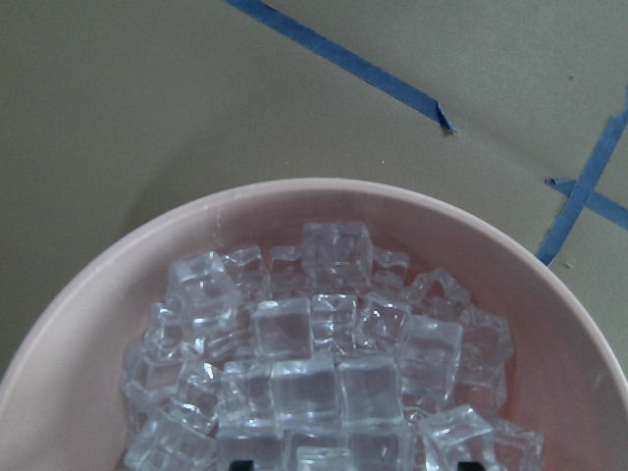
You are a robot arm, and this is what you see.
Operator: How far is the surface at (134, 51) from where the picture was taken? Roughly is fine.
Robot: 24 cm
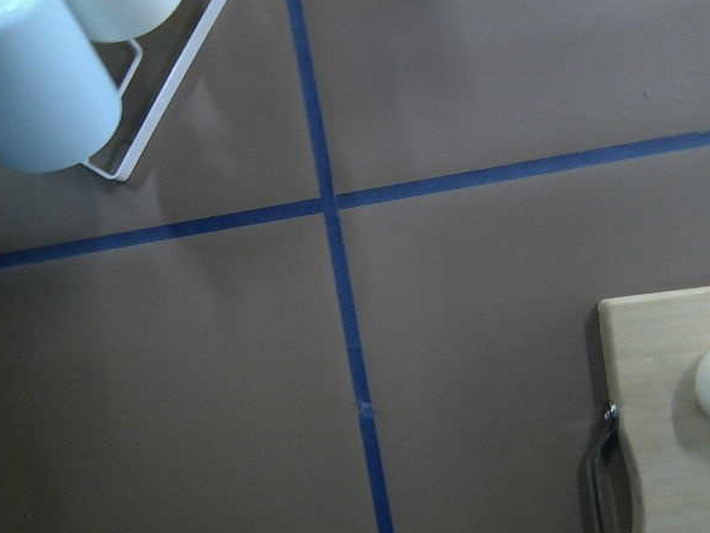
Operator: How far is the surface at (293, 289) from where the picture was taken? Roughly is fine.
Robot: 37 cm
